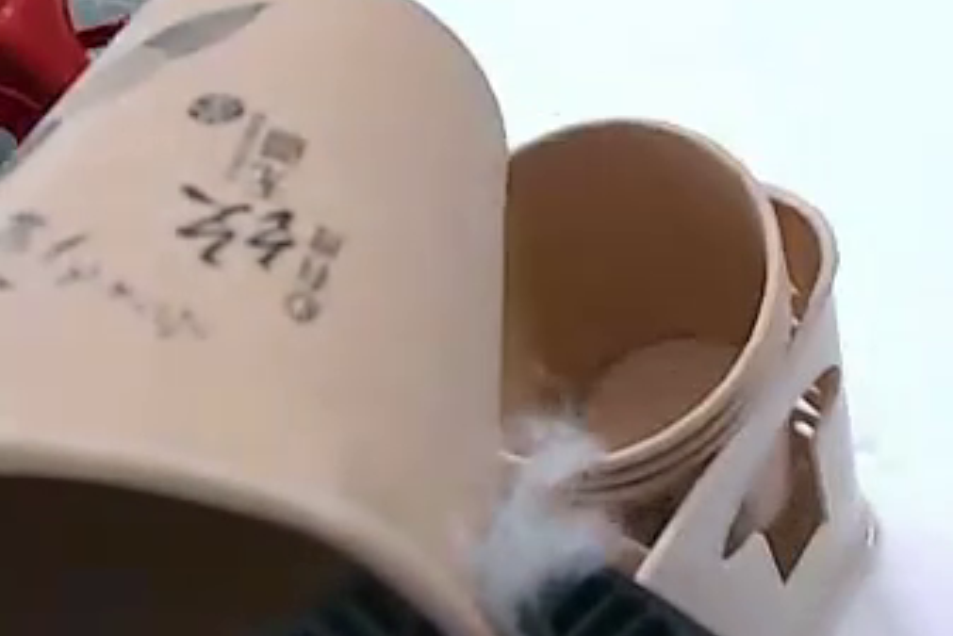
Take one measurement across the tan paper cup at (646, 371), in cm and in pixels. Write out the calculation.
Physical size ≈ 7.8 cm
Opposite edges: (644, 513), (652, 123)
Size in pixels = sqrt((652 - 644)^2 + (513 - 123)^2) = 390 px
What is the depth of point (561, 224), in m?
0.283
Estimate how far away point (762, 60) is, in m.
0.483
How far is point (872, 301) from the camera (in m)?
0.416
